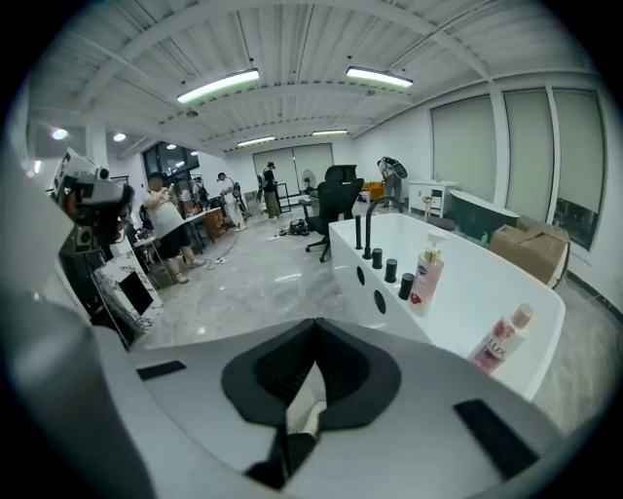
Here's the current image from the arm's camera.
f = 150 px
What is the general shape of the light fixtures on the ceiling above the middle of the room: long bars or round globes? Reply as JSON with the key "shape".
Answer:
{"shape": "long bars"}
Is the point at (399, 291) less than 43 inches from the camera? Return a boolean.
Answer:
true
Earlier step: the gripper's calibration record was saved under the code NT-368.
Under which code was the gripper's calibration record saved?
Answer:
The calibration record was saved under the code NT-368.
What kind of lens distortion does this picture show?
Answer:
Strong fisheye distortion with dark corners
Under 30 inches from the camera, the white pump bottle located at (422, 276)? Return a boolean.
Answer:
true
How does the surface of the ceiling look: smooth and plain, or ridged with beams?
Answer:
The ceiling looks ridged, with beams running across it.
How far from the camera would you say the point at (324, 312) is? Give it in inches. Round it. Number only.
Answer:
45
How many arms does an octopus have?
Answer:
An octopus has eight arms.
